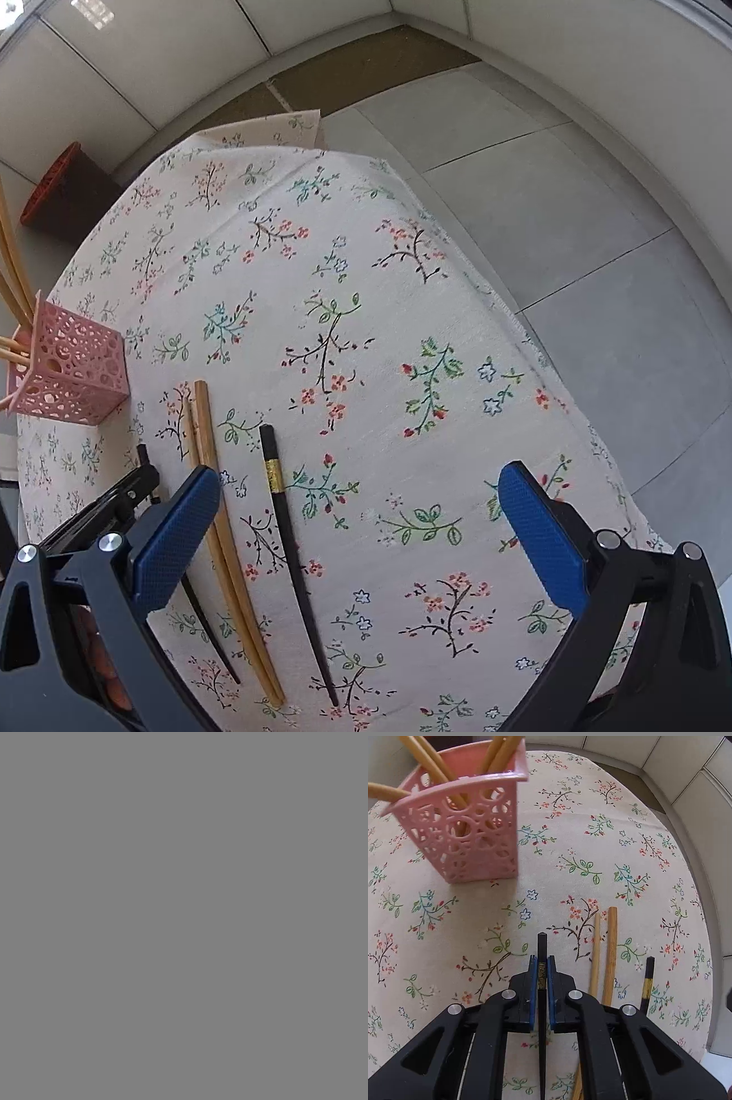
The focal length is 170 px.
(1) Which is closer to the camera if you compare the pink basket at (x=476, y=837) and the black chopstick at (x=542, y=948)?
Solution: pink basket
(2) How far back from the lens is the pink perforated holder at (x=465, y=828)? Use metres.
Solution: 0.082
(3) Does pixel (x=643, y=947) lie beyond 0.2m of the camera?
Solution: Nope.
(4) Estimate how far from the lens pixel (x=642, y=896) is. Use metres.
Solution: 0.166
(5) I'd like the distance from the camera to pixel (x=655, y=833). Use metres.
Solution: 0.202
